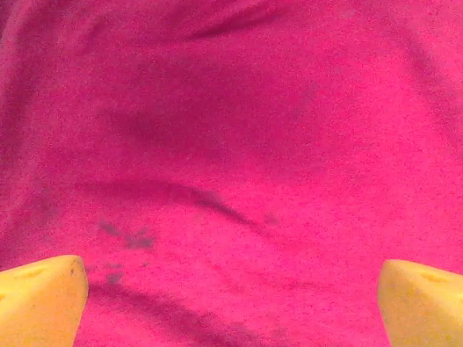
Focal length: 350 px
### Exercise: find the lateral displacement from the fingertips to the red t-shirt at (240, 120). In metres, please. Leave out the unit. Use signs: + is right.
+0.004

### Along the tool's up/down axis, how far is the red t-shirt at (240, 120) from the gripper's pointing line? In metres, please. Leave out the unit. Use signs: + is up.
+0.004

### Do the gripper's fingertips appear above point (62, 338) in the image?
Yes.

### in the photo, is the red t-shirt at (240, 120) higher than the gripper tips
Yes.

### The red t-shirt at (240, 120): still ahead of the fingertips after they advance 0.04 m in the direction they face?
Yes.

